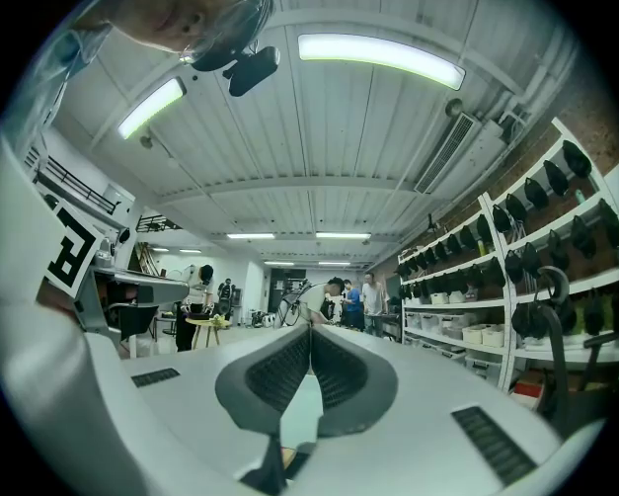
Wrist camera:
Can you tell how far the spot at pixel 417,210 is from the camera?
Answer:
2.861 m.
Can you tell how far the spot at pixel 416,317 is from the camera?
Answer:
2.087 m.
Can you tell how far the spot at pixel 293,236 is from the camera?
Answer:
4.315 m.
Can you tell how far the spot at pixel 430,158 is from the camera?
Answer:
1.625 m.
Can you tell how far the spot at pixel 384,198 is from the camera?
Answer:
2.623 m.
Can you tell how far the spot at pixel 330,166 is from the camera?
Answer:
2.067 m.
